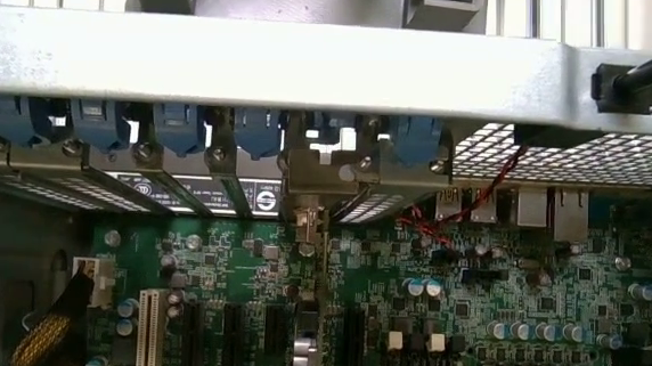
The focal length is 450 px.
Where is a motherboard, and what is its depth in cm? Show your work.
Position in the image: (465, 346)
Opposite edges: (88, 349), (611, 361)
Size in pixels = √((611 − 88)² + (361 − 349)²) = 523 px
Physical size ≈ 27.4 cm
Distance from the camera = focal length × physical size ÷ size in pixels = 450 × 27.4 ÷ 523 = 23.6 cm
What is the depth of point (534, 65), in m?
0.085
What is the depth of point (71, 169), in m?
0.124
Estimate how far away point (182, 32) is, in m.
0.082
